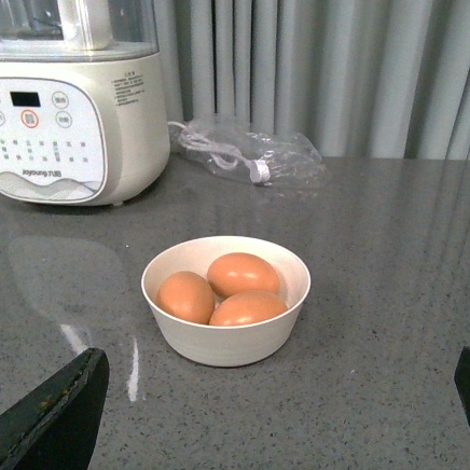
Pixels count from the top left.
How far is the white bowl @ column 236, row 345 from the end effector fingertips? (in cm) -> ~17.1 cm
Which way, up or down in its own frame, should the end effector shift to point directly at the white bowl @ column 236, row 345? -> Down
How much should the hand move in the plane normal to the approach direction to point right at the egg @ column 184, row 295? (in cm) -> Left 4.6 cm / down 9.6 cm
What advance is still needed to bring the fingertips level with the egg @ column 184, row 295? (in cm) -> ~16.7 cm
